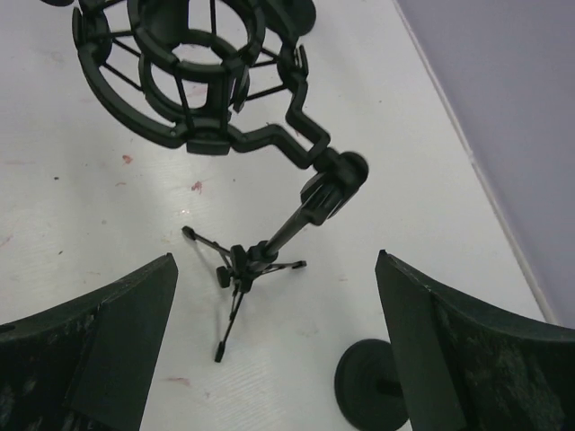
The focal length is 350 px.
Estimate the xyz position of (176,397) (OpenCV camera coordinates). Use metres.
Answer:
(-0.122, 0.194, 0.377)

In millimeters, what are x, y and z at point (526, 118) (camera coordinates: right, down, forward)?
(366, -153, 541)

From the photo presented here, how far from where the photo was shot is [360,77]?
1.988 ft

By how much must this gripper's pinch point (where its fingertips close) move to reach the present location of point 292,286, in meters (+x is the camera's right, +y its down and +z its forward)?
(0.009, 0.070, 0.305)

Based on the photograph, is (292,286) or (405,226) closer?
(292,286)

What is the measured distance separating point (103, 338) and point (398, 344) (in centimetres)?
9.2

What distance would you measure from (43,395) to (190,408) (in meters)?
0.359

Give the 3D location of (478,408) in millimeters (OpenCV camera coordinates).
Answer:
(39, 39, 71)

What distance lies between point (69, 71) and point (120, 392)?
0.494 m

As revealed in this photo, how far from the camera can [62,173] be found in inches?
16.34

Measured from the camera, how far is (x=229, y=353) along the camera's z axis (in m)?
0.407

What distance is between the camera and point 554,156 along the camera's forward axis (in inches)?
20.37

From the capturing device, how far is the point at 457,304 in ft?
0.291

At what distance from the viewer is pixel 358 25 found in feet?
2.120

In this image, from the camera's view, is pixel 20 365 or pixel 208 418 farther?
pixel 208 418

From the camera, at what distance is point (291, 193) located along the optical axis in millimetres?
496

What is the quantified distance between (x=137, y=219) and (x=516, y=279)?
22.75 inches

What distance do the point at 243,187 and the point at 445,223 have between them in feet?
1.063

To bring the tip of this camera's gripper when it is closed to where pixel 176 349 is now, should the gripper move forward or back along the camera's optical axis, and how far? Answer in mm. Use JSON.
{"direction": "forward", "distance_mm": 243}

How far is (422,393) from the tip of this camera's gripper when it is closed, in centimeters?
7.3

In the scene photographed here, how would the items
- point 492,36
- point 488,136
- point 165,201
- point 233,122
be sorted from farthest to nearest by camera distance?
1. point 488,136
2. point 492,36
3. point 233,122
4. point 165,201

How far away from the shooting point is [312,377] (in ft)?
1.395

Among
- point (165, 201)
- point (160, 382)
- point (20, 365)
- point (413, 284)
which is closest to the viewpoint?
point (20, 365)

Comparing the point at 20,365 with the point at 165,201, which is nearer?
the point at 20,365

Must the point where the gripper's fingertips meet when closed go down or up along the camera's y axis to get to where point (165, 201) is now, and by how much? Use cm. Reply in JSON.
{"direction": "up", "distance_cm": 3.9}

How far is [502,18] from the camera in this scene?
537mm

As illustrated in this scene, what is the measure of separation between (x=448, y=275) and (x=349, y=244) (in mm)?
166
